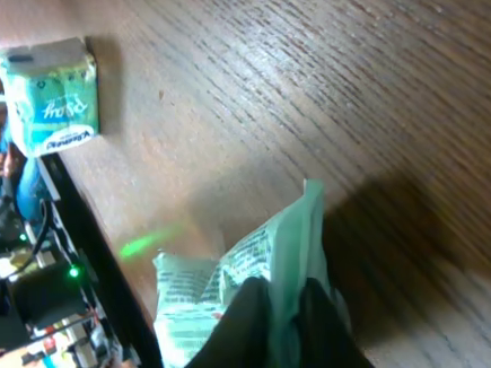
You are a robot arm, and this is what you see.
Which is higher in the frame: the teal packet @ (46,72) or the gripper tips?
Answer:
the teal packet @ (46,72)
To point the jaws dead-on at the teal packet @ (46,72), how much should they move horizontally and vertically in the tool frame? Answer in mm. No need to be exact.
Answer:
left 141, up 30
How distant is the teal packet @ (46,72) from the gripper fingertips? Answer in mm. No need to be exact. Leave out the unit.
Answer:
207
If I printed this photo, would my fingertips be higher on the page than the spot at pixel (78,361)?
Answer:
yes
